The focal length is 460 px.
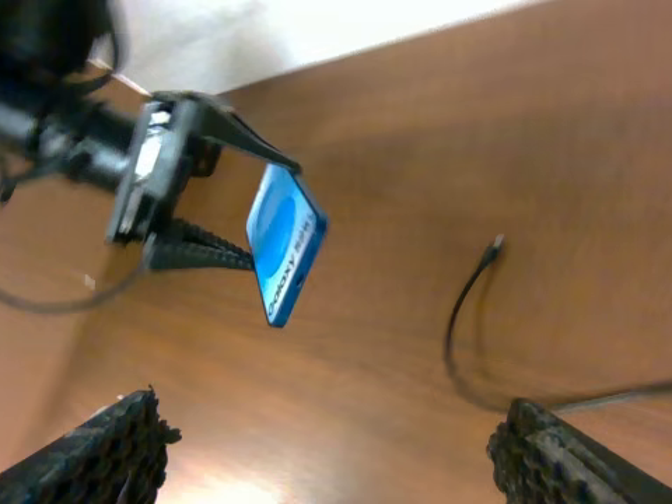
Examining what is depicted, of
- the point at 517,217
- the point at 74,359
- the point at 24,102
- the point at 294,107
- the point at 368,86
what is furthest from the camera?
the point at 74,359

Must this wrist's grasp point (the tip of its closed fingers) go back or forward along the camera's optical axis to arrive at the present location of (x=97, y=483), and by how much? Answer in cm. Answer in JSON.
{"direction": "back", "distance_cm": 2.3}

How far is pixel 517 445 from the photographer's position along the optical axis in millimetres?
88

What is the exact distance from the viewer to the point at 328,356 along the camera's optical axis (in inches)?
18.62

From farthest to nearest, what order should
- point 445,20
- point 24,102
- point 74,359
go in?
1. point 74,359
2. point 445,20
3. point 24,102

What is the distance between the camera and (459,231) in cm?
42.8

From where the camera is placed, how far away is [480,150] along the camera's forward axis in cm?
44.8

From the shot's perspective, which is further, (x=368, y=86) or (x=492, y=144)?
(x=368, y=86)

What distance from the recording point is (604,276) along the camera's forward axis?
13.19 inches

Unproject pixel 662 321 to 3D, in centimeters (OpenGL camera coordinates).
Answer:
(21.9, -4.6, -30.2)

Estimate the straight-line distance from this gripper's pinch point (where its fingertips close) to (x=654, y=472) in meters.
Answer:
0.285

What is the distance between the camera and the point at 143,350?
71.3cm

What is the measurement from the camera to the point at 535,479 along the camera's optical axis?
8.0cm

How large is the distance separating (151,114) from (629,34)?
40.2cm

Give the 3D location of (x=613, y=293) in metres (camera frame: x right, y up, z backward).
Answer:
(0.201, -0.030, -0.327)

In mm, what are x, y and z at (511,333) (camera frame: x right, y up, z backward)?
(140, -65, -362)

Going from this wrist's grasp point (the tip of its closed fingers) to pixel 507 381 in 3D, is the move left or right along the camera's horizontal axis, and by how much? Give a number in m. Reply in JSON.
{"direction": "right", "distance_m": 0.133}

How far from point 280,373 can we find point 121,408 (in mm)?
438

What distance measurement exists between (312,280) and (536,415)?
17.77 inches

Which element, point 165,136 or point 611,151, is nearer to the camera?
point 165,136

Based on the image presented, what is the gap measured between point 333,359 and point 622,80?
36.3 cm

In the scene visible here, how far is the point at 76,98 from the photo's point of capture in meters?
0.284

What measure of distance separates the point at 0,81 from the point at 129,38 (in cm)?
63.0

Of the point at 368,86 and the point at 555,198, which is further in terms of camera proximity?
the point at 368,86

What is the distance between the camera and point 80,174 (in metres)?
0.287

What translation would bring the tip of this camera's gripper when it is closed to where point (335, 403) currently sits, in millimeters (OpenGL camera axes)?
(0, -114, -349)

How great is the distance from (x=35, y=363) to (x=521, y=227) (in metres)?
0.903
